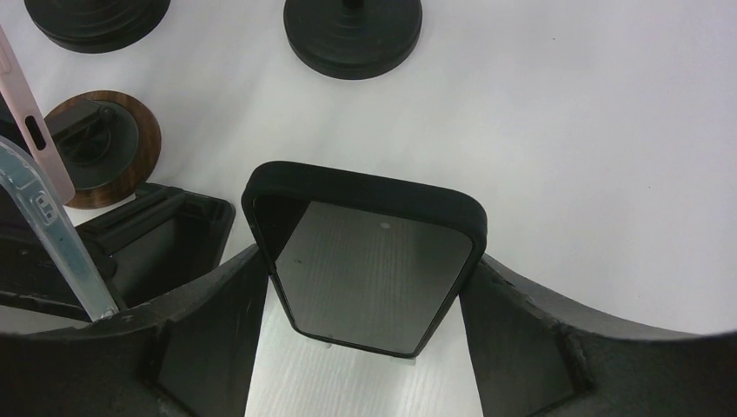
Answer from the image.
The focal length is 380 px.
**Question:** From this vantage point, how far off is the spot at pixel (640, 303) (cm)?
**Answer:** 25.4 cm

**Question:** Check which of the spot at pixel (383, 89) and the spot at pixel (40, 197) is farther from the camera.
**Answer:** The spot at pixel (383, 89)

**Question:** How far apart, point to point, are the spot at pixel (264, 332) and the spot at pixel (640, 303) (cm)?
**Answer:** 25.4 cm

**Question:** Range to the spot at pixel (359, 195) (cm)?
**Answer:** 10.2 cm

